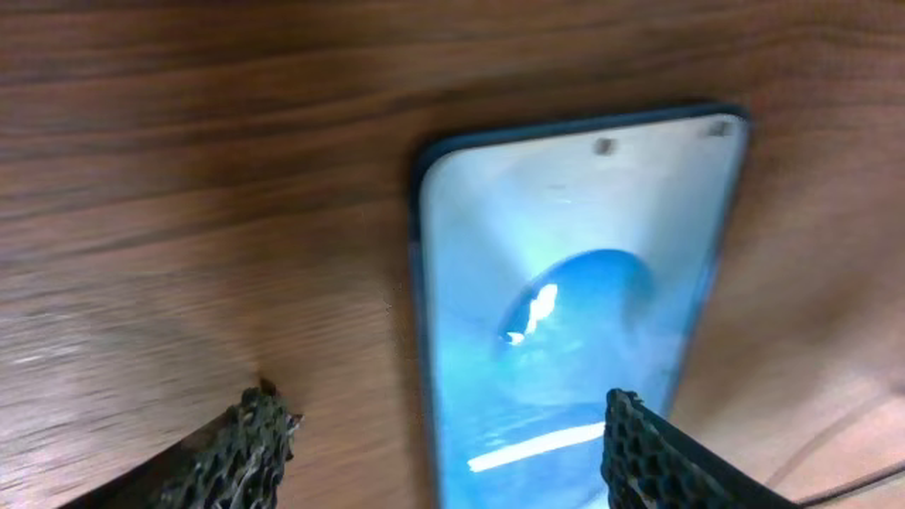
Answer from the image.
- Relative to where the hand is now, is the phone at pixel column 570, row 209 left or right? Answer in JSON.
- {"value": "right"}
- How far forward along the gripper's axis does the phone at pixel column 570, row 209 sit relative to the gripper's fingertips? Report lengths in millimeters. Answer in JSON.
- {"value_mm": 14}
